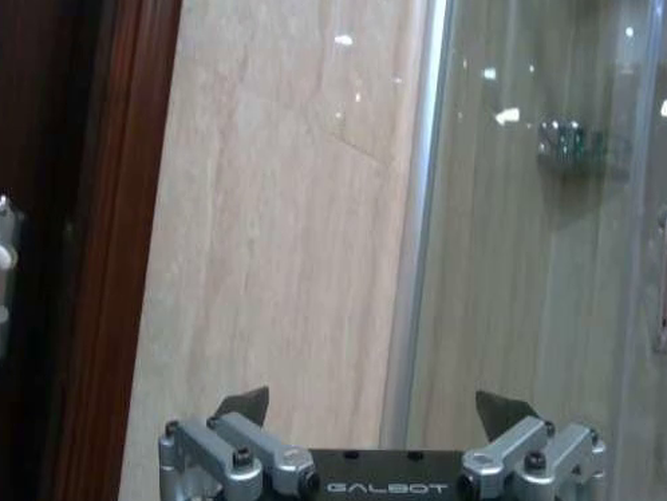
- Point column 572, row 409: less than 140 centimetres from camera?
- Yes.
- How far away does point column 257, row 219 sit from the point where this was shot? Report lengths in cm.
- About 63.1 centimetres.
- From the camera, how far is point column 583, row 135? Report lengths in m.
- About 0.687 metres.
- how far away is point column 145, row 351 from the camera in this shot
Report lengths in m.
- About 0.530 metres.
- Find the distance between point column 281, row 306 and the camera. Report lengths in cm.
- About 66.6 centimetres.
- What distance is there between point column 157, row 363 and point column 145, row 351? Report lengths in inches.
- About 0.8 inches.
